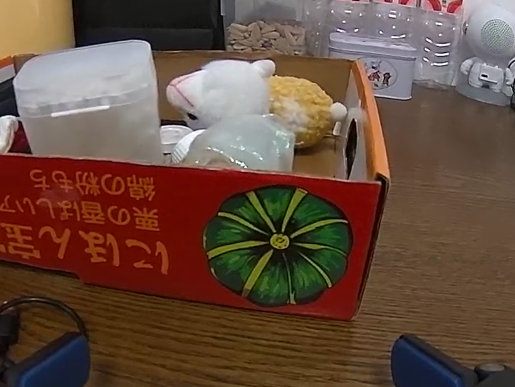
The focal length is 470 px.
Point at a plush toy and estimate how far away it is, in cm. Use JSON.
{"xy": [298, 101], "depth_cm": 32.0}
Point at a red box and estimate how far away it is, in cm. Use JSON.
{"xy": [277, 243], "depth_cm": 18.3}
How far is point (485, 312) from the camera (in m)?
0.206
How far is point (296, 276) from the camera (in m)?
0.191
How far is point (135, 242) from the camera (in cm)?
19.6
